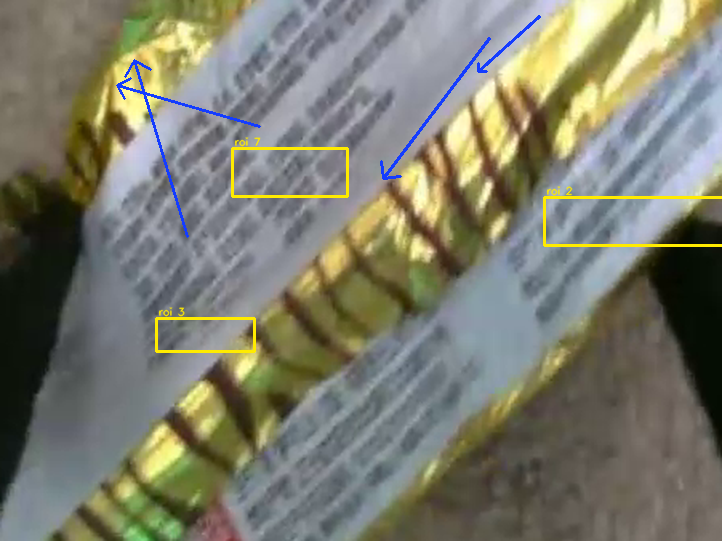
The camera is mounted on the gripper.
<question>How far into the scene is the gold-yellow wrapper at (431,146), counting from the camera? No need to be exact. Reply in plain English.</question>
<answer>0.11m or so.</answer>
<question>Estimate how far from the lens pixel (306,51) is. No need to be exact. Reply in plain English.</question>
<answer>Somewhere near 0.11m.</answer>
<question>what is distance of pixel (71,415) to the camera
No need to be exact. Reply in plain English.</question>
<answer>Looks like 0.12m.</answer>
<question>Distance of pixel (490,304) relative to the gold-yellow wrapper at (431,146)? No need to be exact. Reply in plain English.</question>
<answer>Around 0.02m.</answer>
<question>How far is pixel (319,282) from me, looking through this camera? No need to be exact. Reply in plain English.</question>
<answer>Somewhere near 0.11m.</answer>
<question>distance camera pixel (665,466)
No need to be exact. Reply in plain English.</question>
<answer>It's about 0.14m away.</answer>
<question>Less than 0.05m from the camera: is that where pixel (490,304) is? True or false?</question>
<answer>False</answer>
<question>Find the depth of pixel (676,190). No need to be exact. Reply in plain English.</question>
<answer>0.12m or so.</answer>
